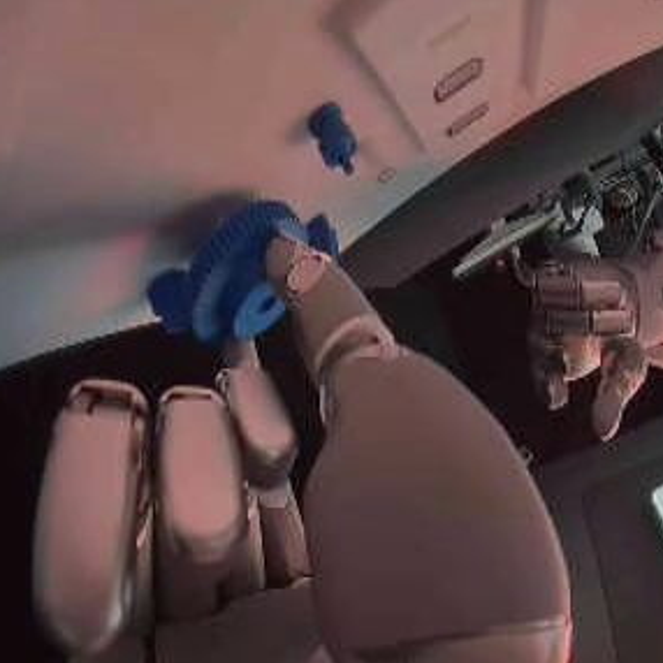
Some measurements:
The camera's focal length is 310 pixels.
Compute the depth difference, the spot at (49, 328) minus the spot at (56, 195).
~3.9 cm
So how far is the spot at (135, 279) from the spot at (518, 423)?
~310.7 cm
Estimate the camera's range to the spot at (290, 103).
~9.6 cm
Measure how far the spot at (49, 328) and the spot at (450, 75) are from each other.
~18.4 cm
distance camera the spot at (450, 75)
~10.6 cm
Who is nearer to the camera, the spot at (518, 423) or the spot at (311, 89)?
the spot at (311, 89)
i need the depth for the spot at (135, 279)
~12.5 cm
